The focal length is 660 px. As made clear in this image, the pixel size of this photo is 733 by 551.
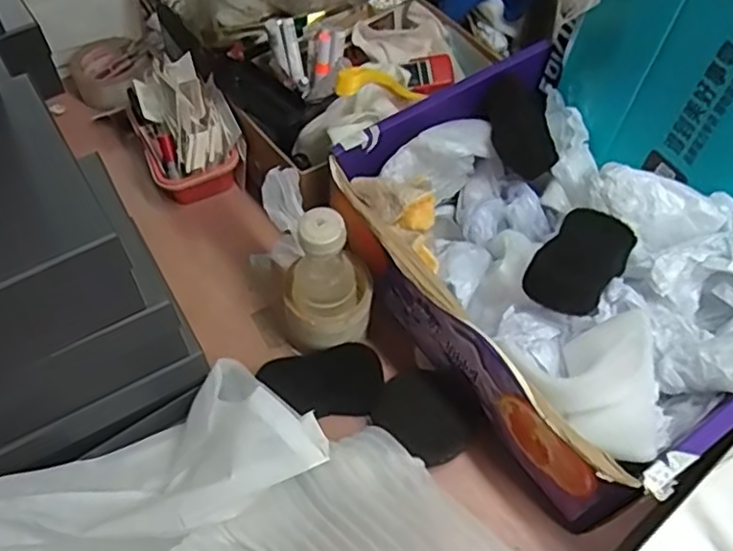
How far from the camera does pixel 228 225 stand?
2.591 feet

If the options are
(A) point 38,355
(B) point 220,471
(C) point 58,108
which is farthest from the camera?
(C) point 58,108

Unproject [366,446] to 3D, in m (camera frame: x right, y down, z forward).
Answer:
(0.000, 0.154, 0.597)

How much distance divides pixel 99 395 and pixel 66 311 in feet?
0.454

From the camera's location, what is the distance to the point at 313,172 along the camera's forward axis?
0.685 m

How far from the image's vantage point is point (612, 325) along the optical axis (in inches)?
21.38

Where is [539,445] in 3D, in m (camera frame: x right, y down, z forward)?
(0.146, 0.144, 0.571)

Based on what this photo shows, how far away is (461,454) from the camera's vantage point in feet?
2.093

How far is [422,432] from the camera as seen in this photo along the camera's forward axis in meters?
0.637

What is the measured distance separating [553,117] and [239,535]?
51.1cm

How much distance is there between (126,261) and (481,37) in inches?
21.97

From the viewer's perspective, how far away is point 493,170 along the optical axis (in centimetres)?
70.0

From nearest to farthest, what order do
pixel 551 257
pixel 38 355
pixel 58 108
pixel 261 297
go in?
pixel 38 355 < pixel 551 257 < pixel 261 297 < pixel 58 108

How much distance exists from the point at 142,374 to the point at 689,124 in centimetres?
54.3

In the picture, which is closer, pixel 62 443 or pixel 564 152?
pixel 62 443

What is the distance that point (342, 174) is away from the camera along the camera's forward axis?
2.109 ft

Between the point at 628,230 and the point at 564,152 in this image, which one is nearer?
the point at 628,230

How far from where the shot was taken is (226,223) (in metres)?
0.792

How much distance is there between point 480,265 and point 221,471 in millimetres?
293

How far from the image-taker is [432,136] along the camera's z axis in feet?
2.195

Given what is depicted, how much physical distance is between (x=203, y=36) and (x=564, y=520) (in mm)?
705

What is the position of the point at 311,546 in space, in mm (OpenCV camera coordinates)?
(-44, 215, 520)

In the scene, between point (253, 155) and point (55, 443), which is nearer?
point (55, 443)
